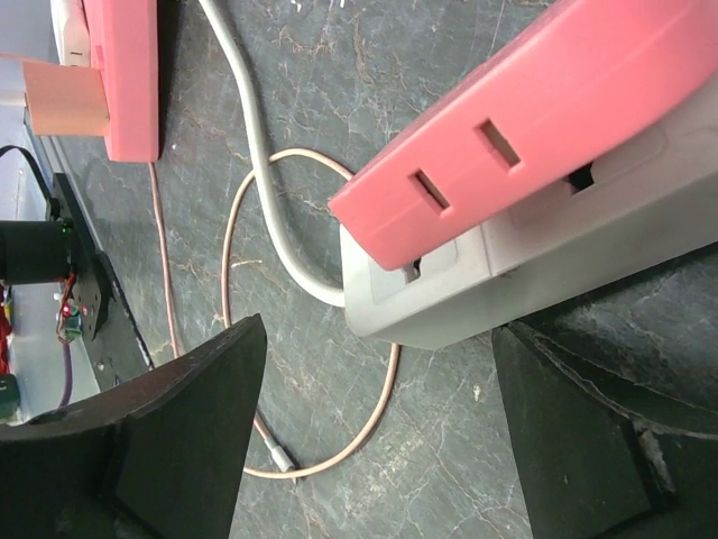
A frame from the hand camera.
Judging by depth only, is point column 278, row 48 nearer to the viewer than point column 74, row 268? -> yes
Range to point column 656, row 173? -> about 3.4 in
Depth estimate for point column 295, row 343, please. -> about 9.5 in
